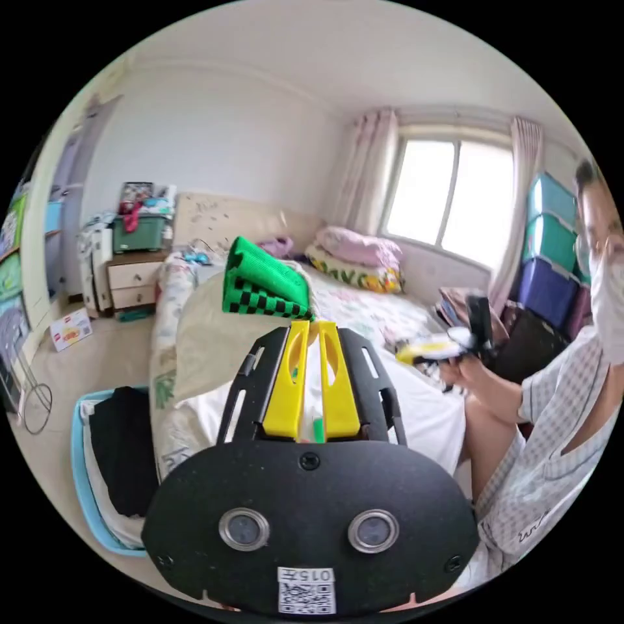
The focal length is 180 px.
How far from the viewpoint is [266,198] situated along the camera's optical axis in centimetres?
260.9

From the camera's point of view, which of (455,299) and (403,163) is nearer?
(455,299)

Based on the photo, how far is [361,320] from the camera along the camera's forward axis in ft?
3.800

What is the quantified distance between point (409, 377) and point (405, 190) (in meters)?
3.189

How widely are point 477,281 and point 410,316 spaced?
128.6cm

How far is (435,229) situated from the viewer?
2228 mm

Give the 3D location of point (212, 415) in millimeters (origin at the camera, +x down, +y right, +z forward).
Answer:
(246, -259, 377)

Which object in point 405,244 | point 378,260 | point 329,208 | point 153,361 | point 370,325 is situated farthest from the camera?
point 329,208

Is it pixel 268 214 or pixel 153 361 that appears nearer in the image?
pixel 153 361

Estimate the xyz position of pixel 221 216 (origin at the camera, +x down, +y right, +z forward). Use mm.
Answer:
(-1479, -1375, 2239)

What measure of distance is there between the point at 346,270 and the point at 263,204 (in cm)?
183.1

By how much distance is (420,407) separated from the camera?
508mm

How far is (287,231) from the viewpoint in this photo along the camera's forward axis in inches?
120.76

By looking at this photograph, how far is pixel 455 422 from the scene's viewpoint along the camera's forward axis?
44.9 centimetres

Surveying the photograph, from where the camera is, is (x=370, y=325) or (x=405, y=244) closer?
(x=370, y=325)

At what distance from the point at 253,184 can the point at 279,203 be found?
58.5cm

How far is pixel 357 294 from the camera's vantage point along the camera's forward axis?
1.764 meters

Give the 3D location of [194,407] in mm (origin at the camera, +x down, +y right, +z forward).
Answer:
(235, -314, 378)

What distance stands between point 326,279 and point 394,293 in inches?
37.35

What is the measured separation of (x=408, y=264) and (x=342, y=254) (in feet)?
3.418

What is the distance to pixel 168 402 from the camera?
1.215 feet

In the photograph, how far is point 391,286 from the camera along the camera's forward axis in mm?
2113

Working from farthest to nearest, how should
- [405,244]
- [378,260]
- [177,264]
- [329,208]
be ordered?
[329,208], [405,244], [378,260], [177,264]
